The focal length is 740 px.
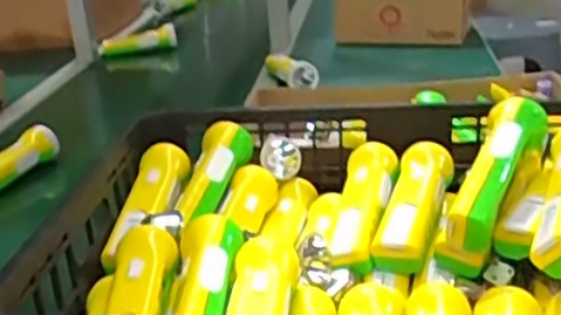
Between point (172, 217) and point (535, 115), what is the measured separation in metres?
0.35

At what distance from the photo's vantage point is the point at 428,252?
674mm

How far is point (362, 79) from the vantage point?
1439 mm

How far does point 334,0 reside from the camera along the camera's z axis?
1.67 metres

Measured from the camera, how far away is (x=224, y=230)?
60.4 cm

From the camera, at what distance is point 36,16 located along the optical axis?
1.82m

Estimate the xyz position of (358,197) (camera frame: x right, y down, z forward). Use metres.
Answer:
(0.079, 0.040, 0.747)

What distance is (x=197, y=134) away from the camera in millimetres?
792

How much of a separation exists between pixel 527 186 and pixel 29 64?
1.61 meters

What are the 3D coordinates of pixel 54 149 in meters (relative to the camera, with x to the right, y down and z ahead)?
(-0.335, -0.012, 1.086)

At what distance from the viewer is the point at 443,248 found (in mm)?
627

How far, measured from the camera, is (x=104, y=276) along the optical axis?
2.090ft

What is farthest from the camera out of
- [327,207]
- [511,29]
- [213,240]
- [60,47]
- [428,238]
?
[511,29]

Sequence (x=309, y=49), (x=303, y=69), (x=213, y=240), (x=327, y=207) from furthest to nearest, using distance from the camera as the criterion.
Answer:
(x=309, y=49)
(x=303, y=69)
(x=327, y=207)
(x=213, y=240)

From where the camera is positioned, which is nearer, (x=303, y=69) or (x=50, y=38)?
(x=303, y=69)

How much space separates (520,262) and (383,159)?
0.18 metres

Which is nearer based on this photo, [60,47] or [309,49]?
[309,49]

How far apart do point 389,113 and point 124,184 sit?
28.6cm

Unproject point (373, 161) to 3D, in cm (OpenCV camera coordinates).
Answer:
(9.2, 0.3, 74.3)

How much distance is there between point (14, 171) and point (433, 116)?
591mm

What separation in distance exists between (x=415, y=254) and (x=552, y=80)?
502 mm

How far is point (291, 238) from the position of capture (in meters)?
0.77

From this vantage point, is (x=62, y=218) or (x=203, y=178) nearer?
(x=62, y=218)
